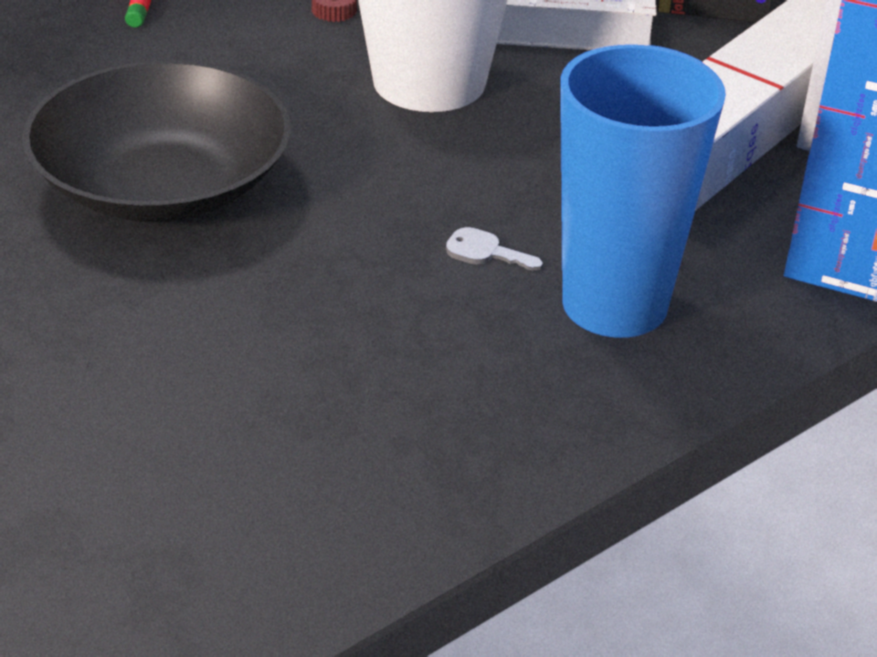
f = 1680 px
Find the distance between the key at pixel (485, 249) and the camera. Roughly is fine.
It's roughly 77 centimeters from the lens.
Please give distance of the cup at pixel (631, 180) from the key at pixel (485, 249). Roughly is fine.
Just about 12 centimeters.
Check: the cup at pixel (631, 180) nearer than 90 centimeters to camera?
Yes
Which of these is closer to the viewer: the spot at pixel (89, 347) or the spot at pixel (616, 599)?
The spot at pixel (89, 347) is nearer.
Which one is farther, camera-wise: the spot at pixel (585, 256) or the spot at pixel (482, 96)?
The spot at pixel (482, 96) is further away.
